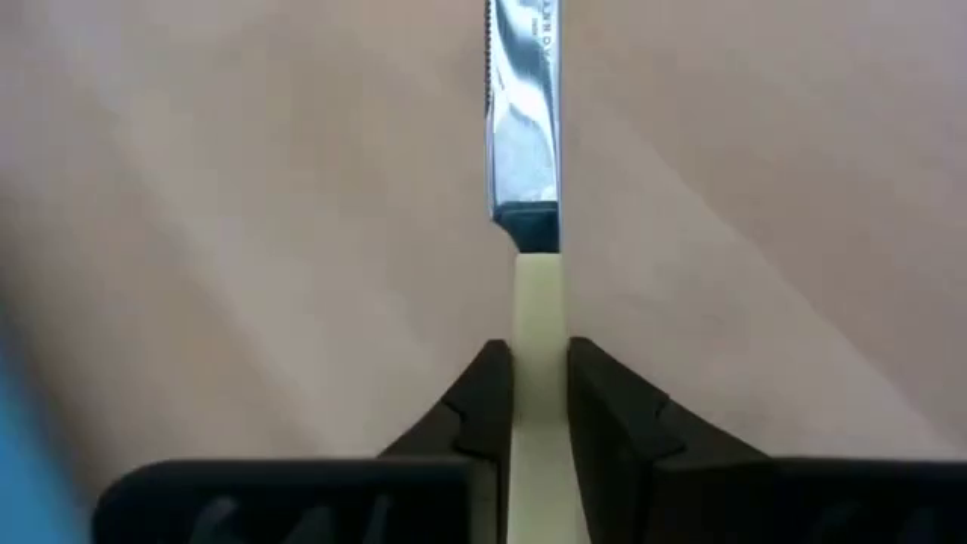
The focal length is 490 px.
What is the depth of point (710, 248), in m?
0.141
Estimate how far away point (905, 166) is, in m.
0.137
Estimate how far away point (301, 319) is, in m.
0.153
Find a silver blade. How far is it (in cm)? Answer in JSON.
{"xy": [529, 44], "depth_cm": 9.7}
